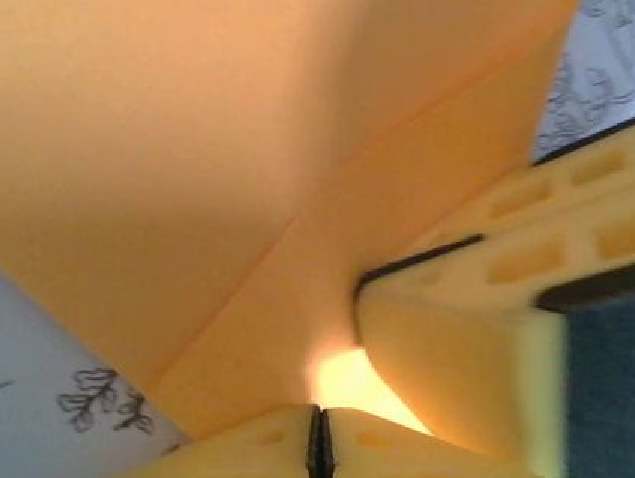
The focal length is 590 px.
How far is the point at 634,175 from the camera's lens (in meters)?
0.08

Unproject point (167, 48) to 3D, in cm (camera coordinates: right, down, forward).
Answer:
(-1.8, -2.3, 6.8)

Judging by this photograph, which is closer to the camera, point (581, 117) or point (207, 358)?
point (207, 358)

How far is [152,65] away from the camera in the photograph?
6.8 cm

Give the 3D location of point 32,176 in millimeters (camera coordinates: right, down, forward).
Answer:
(-31, -7, 63)

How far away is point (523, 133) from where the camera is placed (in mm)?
111

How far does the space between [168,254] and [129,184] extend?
0.01m

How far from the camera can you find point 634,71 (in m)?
0.13

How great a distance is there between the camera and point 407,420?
10.9 centimetres

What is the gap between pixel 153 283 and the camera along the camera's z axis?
0.243ft

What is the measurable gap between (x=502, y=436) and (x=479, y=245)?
1.06 inches

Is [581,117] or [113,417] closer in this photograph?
[113,417]

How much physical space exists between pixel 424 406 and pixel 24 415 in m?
0.05

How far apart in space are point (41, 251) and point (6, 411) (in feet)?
0.06

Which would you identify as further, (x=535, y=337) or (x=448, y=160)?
(x=448, y=160)

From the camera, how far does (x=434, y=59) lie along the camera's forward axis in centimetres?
9.4

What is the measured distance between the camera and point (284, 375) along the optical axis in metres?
0.09
